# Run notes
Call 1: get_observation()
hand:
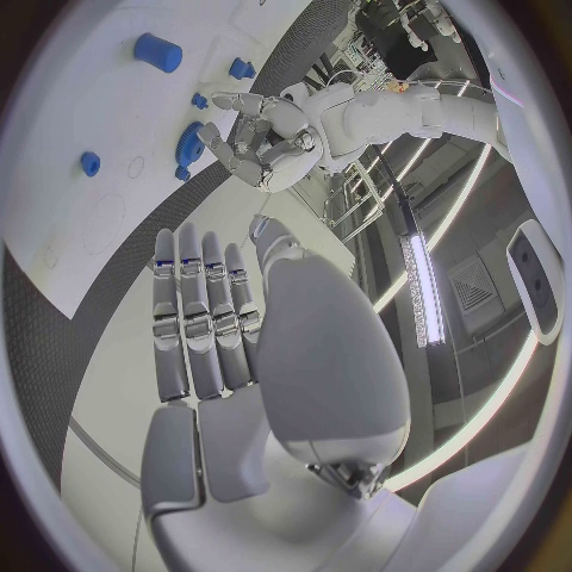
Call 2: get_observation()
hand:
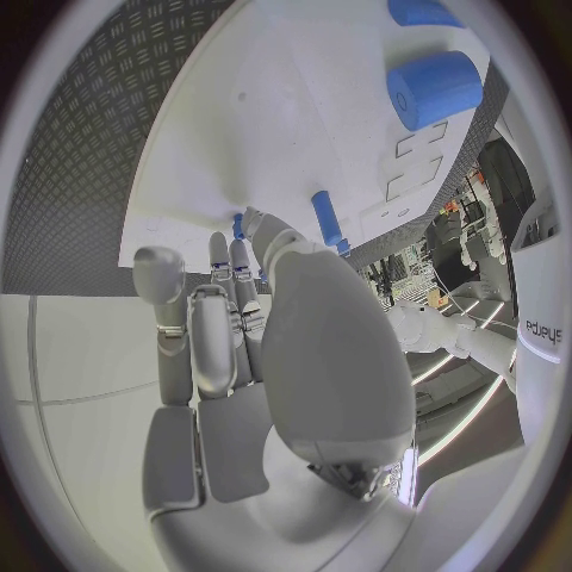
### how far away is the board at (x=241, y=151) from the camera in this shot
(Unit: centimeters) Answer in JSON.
{"result_cm": 9.1}

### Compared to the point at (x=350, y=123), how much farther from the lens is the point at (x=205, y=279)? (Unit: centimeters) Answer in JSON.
{"result_cm": 19.7}

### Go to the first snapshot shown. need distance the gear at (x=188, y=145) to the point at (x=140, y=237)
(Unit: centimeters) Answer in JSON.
{"result_cm": 15.5}

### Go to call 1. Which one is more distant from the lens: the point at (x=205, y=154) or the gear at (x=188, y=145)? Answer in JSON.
{"result": "point at (x=205, y=154)"}

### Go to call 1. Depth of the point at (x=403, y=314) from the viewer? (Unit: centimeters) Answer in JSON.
{"result_cm": 154.3}

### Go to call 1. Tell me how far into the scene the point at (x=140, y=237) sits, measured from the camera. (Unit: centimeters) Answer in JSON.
{"result_cm": 21.9}

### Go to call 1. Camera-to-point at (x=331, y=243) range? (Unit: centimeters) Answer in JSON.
{"result_cm": 123.8}

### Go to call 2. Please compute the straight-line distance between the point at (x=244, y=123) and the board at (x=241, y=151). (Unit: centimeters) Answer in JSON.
{"result_cm": 1.8}

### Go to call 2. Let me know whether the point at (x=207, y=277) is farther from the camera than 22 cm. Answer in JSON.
{"result": true}

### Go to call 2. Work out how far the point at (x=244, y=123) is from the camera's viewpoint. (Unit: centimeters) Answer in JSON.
{"result_cm": 7.4}

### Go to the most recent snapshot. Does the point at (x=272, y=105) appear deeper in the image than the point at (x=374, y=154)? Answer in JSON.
{"result": false}

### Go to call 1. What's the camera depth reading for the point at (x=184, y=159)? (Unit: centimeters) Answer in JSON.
{"result_cm": 19.0}

